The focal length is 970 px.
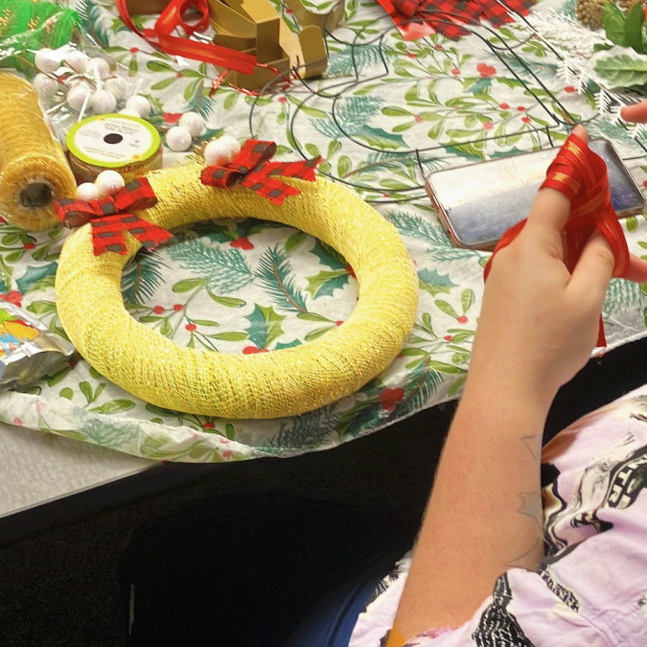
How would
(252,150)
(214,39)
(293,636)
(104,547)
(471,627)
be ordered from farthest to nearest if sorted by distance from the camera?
(104,547) > (214,39) > (252,150) > (293,636) > (471,627)

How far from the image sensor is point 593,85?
122 centimetres

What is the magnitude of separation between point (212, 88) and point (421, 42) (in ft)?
0.99

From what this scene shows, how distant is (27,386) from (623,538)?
53 centimetres

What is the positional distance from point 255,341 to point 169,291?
4.4 inches

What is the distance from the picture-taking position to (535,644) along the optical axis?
0.56 meters

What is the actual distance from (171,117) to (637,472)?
29.4 inches

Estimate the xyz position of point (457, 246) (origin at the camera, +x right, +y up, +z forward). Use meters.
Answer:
(0.14, 0.08, 1.02)

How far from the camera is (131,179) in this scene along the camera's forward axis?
3.32ft

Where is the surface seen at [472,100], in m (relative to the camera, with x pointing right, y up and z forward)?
(0.19, 0.28, 1.21)

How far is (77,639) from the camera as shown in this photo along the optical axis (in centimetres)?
139

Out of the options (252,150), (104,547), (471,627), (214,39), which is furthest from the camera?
(104,547)

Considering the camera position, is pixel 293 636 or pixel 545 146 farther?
pixel 545 146

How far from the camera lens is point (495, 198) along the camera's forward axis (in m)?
1.03

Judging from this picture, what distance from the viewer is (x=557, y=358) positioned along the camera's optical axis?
719mm

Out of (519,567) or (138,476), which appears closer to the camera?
(519,567)

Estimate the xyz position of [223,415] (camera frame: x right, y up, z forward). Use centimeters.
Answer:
(-9, -8, 84)

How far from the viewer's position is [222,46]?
122cm

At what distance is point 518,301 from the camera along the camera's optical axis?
2.37 feet

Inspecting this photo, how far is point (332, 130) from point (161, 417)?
0.47 meters

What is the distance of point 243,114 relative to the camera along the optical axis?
1173 millimetres

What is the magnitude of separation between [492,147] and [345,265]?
277mm

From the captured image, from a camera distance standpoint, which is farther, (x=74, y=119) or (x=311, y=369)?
(x=74, y=119)
